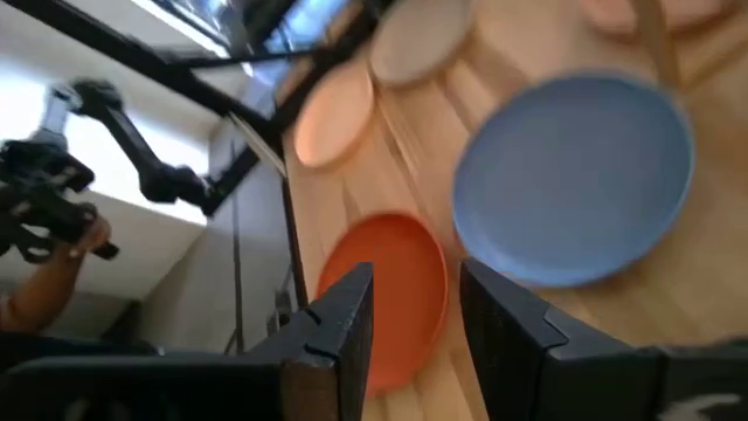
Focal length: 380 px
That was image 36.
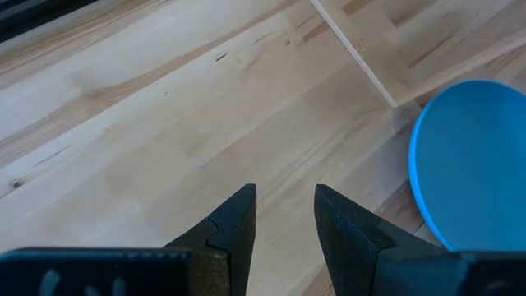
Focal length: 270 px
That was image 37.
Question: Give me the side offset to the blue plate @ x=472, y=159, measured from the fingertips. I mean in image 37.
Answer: 22.0 cm right

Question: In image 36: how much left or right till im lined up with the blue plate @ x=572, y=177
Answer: 16.1 cm right

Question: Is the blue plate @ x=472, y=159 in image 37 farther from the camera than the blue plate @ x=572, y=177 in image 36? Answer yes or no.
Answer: no

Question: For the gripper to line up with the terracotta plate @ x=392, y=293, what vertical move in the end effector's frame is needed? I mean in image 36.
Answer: 18.4 cm down

